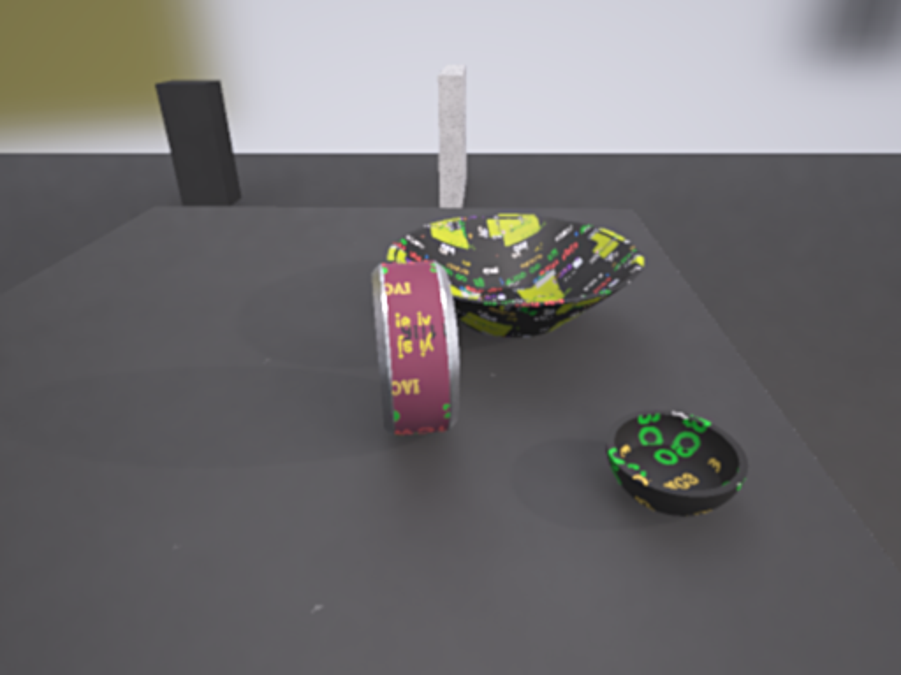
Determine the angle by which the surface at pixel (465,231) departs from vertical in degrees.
44°

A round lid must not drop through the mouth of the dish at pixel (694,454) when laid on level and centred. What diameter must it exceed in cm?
5.2 cm

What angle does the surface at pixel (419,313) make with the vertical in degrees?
50°

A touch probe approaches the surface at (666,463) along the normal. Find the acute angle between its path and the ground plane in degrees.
90°

